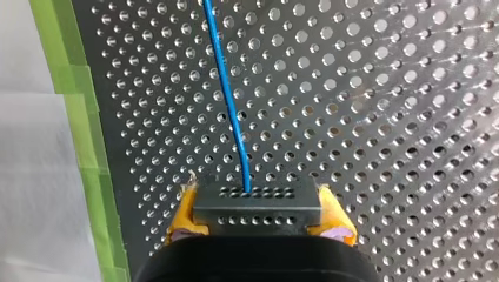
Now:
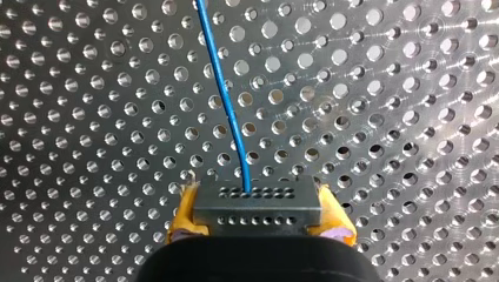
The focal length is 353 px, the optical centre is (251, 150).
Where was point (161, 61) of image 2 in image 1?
[267, 80]
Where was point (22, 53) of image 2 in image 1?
[164, 74]
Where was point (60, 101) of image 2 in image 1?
[188, 109]
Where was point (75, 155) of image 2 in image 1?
[196, 150]
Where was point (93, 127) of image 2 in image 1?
[211, 129]
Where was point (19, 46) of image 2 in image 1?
[161, 69]
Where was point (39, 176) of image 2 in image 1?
[167, 165]
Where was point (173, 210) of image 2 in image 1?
hidden
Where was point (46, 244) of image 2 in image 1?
[167, 218]
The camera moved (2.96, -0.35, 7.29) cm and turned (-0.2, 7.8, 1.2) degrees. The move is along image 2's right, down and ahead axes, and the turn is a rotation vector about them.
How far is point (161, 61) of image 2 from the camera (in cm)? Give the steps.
In image 1: (267, 80)
Lens distortion: small
Without the rotation = (267, 80) rotated by (0.2, -7.8, -1.2) degrees = (217, 79)
Parallax in x = 217 - 161 = 56 px
Pixels from centre = 217 - 251 = -34 px
Depth = (focal length · move right - pixels from centre · move ahead) / parallax = (353 · 2.96 - (-34) · 7.29) / 56 = (1044.88 - (-247.86)) / 56 = 1292.74 / 56 = 23.1 cm
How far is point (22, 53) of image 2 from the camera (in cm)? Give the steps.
In image 1: (164, 74)
Lens distortion: small
Without the rotation = (164, 74) rotated by (0.2, -7.8, -1.2) degrees = (109, 72)
Parallax in x = 109 - 22 = 87 px
Pixels from centre = 109 - 251 = -142 px
Depth = (focal length · move right - pixels from centre · move ahead) / parallax = (353 · 2.96 - (-142) · 7.29) / 87 = (1044.88 - (-1035.18)) / 87 = 2080.06 / 87 = 23.9 cm
